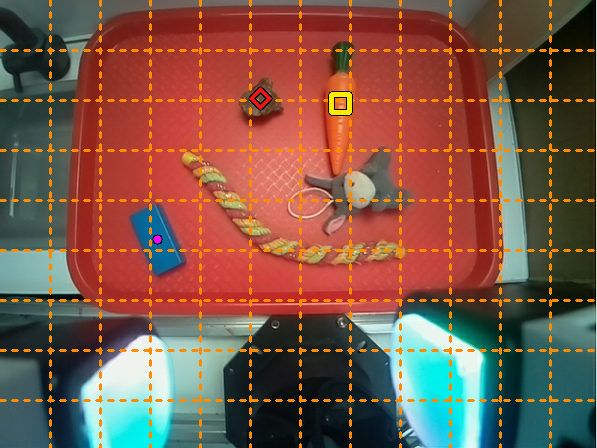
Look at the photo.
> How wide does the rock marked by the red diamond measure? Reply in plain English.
About 3.5cm across.
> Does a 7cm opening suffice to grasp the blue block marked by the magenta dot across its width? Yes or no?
Yes.
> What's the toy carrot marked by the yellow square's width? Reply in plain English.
2.7cm
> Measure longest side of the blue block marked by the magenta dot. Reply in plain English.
Somewhere around 6.2cm.
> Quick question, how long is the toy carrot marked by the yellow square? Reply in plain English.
I'd put the toy carrot marked by the yellow square at 12.7cm.
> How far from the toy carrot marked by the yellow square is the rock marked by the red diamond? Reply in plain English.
7.3cm
